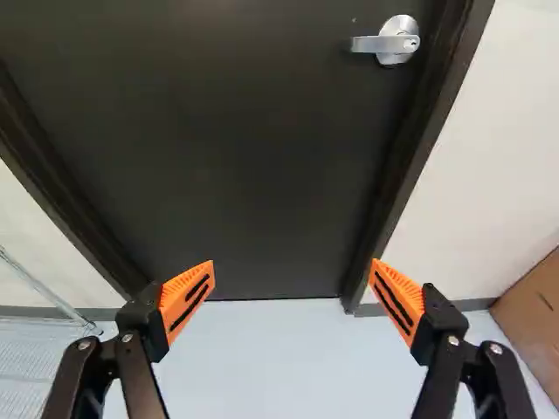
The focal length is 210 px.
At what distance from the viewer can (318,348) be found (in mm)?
885

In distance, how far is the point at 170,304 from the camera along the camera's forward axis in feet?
0.405

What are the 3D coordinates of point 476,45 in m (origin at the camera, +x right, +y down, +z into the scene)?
(0.324, -0.297, 0.342)

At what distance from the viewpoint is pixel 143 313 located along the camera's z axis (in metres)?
0.109

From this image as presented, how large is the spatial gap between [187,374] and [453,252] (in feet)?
3.623

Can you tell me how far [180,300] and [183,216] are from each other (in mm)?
617

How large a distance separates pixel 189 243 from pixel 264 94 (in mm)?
581

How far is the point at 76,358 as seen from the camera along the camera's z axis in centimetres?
9.2

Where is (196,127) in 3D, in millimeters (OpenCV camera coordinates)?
(-222, -224, 507)

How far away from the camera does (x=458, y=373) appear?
3.49 inches

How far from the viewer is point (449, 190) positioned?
22.17 inches

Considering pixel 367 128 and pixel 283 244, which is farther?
pixel 283 244

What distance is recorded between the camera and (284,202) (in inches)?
26.10

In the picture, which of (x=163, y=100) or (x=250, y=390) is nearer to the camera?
(x=163, y=100)

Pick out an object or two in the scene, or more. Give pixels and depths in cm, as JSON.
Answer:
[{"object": "door", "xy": [219, 148], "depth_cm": 54.3}]

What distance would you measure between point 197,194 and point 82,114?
31.1cm

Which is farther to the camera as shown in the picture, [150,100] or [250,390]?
[250,390]

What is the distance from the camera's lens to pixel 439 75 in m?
0.389
